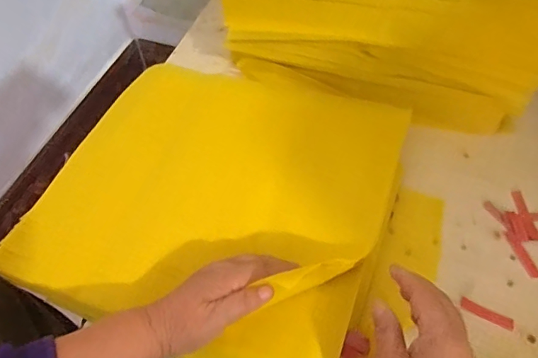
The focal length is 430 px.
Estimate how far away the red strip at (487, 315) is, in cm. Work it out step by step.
Opposite edges: (459, 301), (514, 327)
True size ≈ 5.7 cm
Size in the image = √((514 − 459)² + (327 − 301)²) = 61 px
Distance from the camera = focal length × true size / size in the image = 430 × 5.7 / 61 = 40.2 cm
